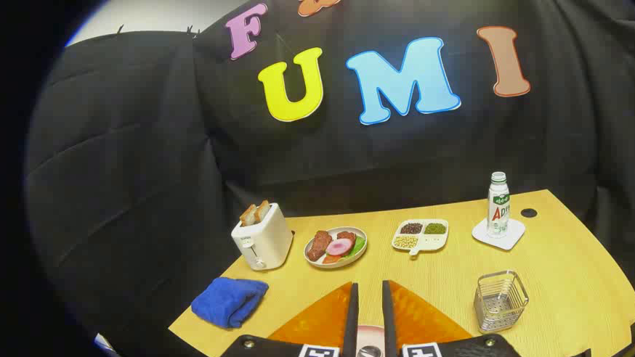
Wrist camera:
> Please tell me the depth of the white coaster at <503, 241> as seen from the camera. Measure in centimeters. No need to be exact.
about 42 centimeters
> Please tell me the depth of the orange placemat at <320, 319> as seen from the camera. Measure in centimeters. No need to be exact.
about 10 centimeters
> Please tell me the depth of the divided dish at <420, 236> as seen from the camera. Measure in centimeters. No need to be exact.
about 59 centimeters
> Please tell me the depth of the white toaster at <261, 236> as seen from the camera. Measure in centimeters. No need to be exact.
about 62 centimeters
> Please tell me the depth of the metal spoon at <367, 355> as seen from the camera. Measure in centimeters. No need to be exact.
about 29 centimeters
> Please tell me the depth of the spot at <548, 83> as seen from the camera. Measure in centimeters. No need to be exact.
about 42 centimeters
